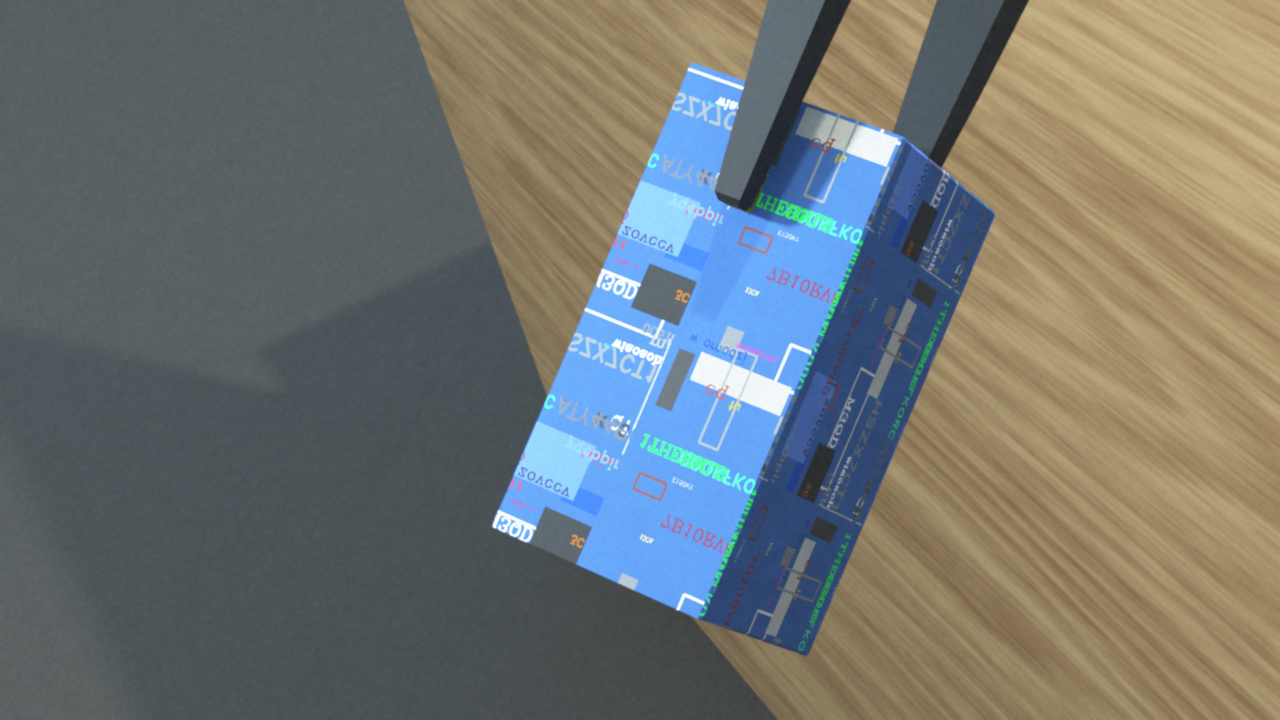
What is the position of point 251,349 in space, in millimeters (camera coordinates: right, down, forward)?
(-385, -10, 3097)

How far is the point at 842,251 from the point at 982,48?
10.2cm

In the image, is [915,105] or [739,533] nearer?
[739,533]

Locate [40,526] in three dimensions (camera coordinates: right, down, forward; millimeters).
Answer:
(-560, 156, 2923)

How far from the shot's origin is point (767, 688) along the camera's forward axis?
2.34m

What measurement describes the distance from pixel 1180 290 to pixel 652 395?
0.52m

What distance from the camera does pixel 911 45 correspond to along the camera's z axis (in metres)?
1.39

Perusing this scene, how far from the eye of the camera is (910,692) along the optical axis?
1926 mm

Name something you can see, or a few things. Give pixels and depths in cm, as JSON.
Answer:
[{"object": "box", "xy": [747, 367], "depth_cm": 74.1}]

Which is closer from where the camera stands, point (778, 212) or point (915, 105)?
point (778, 212)

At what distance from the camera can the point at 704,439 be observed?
0.74 m

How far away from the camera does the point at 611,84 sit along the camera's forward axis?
1951mm

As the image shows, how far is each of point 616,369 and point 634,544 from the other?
43 mm

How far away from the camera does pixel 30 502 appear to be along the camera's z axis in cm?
296.6

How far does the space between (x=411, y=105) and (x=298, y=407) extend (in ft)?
1.97

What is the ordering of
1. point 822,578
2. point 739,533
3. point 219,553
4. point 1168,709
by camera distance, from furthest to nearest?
point 219,553
point 1168,709
point 822,578
point 739,533

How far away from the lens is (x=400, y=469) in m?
2.82

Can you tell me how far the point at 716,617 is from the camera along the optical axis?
0.74m
